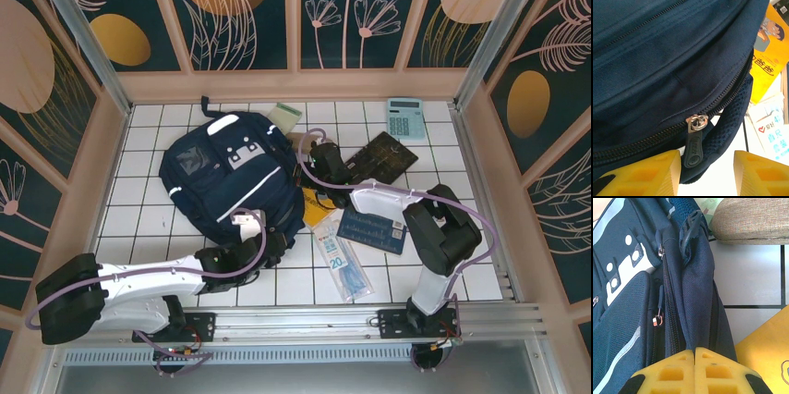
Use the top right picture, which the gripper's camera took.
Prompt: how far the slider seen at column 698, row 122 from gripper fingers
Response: approx. 0.8 inches

